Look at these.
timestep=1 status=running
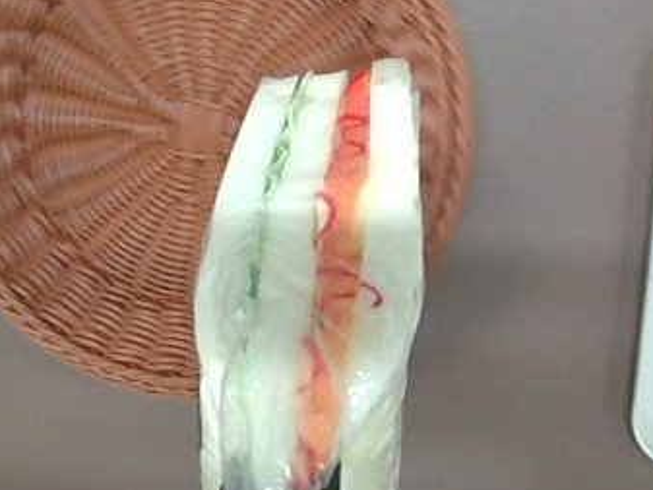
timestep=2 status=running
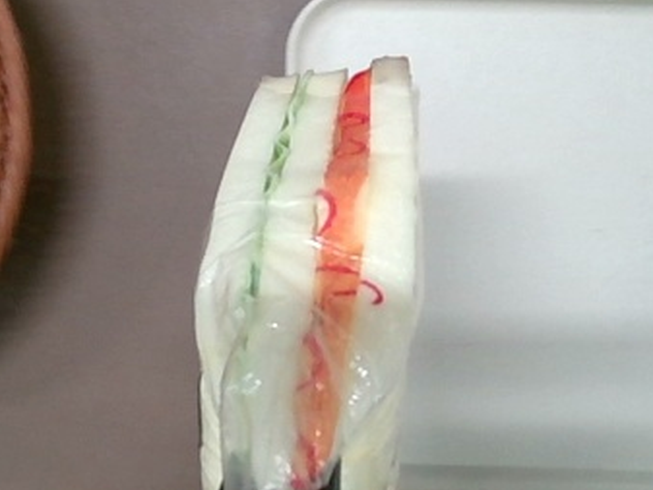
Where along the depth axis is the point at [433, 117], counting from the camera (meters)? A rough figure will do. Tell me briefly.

I'd say 0.38 m.

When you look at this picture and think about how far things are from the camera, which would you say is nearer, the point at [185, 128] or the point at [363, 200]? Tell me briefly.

The point at [363, 200] is closer to the camera.

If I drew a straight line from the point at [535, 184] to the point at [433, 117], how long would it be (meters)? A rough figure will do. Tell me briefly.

Just about 0.06 m.

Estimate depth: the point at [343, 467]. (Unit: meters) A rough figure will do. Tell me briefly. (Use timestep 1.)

0.14 m, roughly.

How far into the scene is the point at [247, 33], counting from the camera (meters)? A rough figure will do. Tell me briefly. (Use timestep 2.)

0.38 m from the camera.

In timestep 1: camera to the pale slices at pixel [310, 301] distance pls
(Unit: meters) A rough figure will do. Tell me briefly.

Estimated at 0.16 m.

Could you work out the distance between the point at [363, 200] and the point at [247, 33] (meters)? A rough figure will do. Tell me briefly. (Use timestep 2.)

About 0.24 m apart.

